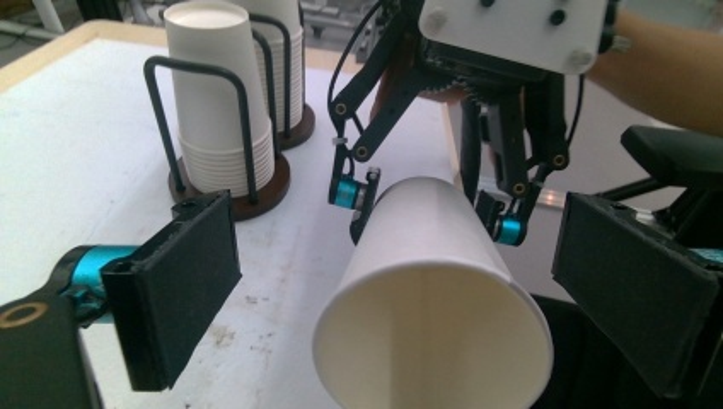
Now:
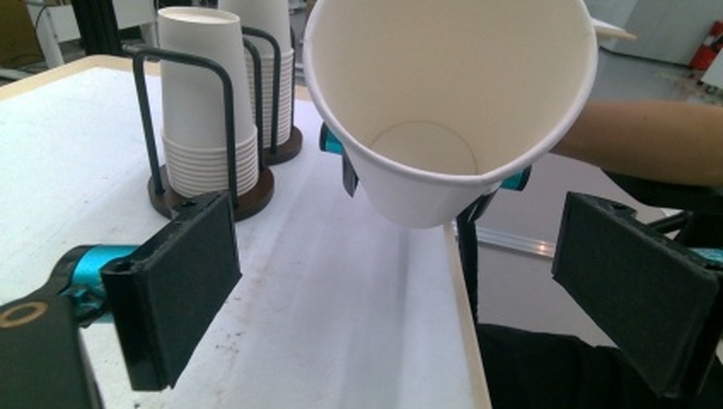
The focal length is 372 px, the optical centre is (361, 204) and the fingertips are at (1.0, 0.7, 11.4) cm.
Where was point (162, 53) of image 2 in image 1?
[173, 63]
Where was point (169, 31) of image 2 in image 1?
[178, 38]
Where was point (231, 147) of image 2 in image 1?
[247, 147]
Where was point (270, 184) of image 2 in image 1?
[286, 174]
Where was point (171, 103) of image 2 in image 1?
[185, 108]
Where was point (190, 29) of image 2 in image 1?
[199, 36]
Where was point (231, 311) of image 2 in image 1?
[259, 311]
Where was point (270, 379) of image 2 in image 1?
[302, 378]
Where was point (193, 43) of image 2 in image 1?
[203, 49]
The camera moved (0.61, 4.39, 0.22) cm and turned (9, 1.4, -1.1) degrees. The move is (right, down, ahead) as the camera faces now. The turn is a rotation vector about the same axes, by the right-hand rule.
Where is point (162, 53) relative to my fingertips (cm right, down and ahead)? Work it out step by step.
Match in image 1: (173, 63)
Lens distortion: small
Corrected for the turn = (173, 63) rotated by (-9, -1.4, 1.1) degrees = (173, 122)
Parallax in y = 122 - 53 = 69 px
Pixels from centre = 122 - 204 = -82 px
Depth = (focal length * move down - pixels from centre * move ahead) / parallax = (372 * 4.39 - (-82) * 0.22) / 69 = (1633.08 - (-18.04)) / 69 = 1651.12 / 69 = 23.9 cm
Right of the camera ~ -12.9 cm
Down from the camera ~ -9.8 cm
From the fingertips = (right, down, depth) - fingertips = (-12.9, -9.8, 23.9) - (1.0, 0.7, 11.4) = (-13.9, -10.5, 12.5) cm
Between the fingers? no
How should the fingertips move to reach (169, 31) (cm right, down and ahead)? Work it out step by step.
Match in image 1: (178, 38)
Lens distortion: small
Corrected for the turn = (178, 38) rotated by (-9, -1.4, 1.1) degrees = (180, 99)
Parallax in y = 99 - 31 = 68 px
Pixels from centre = 99 - 204 = -105 px
Depth = (focal length * move down - pixels from centre * move ahead) / parallax = (372 * 4.39 - (-105) * 0.22) / 68 = (1633.08 - (-23.1)) / 68 = 1656.18 / 68 = 24.4 cm
Right of the camera ~ -12.8 cm
Down from the camera ~ -11.5 cm
From the fingertips = (right, down, depth) - fingertips = (-12.8, -11.5, 24.4) - (1.0, 0.7, 11.4) = (-13.8, -12.2, 13.0) cm
Between the fingers? no
